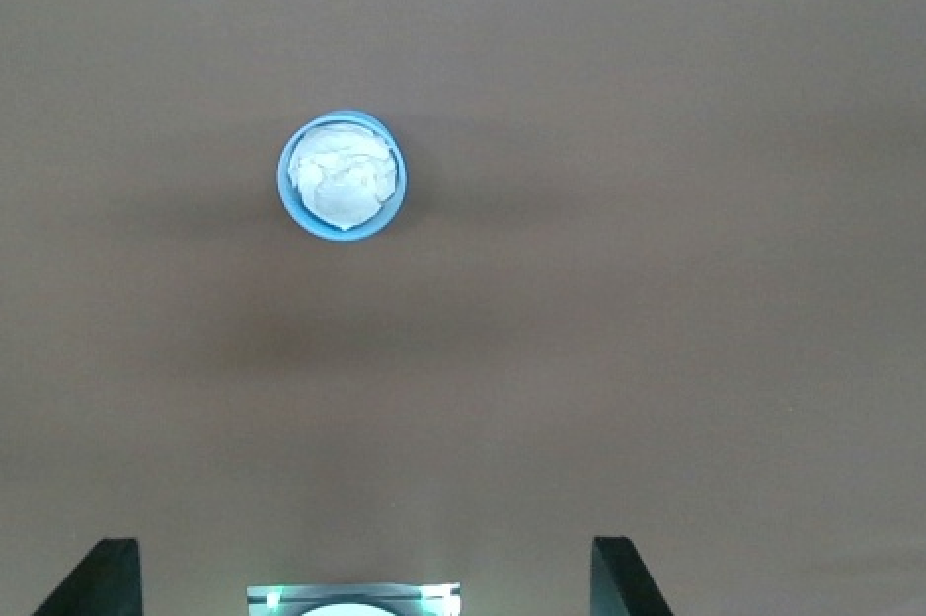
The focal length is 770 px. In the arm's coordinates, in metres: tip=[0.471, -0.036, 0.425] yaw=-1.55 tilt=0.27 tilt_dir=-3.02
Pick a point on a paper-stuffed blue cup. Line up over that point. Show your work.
Paper-stuffed blue cup: pixel (342, 168)
Going straight down, the gripper lands at: (382, 168)
Offset right in the image ≈ -0.026 m
Offset up in the image ≈ 0.002 m
Image right, in the arm's axes = (cos(yaw), sin(yaw)) = (cos(-1.55), sin(-1.55)) = (0.021, -1.000)
Image up, in the arm's axes = (-sin(yaw), cos(yaw)) = (1.000, 0.021)
Move = offset right * image right + offset up * image up = -0.026 * (0.021, -1.000) + 0.002 * (1.000, 0.021) = (0.001, 0.026) m
Target = tip + move = (0.471, -0.036) + (0.001, 0.026) = (0.472, -0.010) m
Distance to move = sqrt(0.001^2 + 0.026^2) = 0.026 m
Lined up before moving (within 0.02 m)? 0.026 >= 0.02, so no
